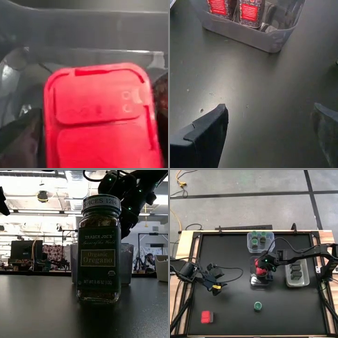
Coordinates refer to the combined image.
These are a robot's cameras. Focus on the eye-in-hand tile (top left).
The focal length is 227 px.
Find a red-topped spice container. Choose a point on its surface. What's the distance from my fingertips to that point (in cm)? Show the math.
Where the fingertips would meet: at (101, 119), depth ~ 10.9 cm
Red-topped spice container: at (102, 126), depth ~ 9.1 cm
Ahead = object depth - fingertip depth = 9.1 - 10.9 = -1.8 cm
Right of the fingertips ~ -0.1 cm
Down from the fingertips ~ 0.0 cm
Total distance = sqrt(ahead**2 + right**2 + down**2) = sqrt((-1.8)**2 + (-0.1)**2 + 0.0**2) = 1.8 cm
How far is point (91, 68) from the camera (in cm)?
9.7
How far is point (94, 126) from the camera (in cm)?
9.1
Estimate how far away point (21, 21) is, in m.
0.16
